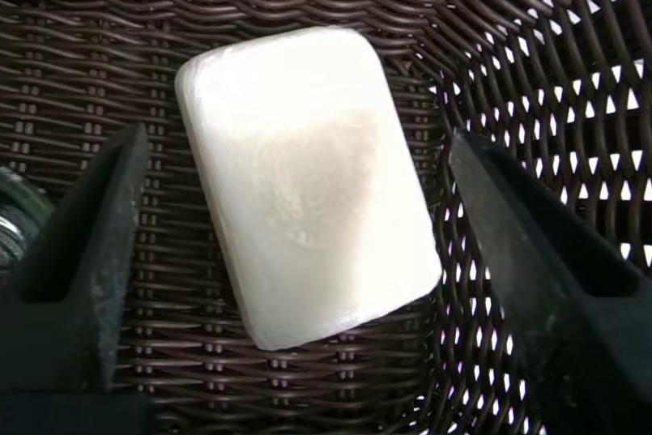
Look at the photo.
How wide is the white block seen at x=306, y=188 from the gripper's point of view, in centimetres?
6.4 cm
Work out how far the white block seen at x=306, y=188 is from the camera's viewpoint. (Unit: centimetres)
15.6 cm
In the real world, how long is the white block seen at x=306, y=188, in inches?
3.6 in
